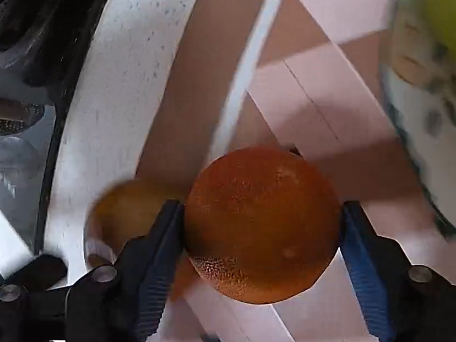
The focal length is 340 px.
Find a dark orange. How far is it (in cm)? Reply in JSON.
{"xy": [261, 214], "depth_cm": 9.1}
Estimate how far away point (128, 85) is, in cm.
21.0
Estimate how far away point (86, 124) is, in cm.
22.4
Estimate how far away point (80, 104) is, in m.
0.229
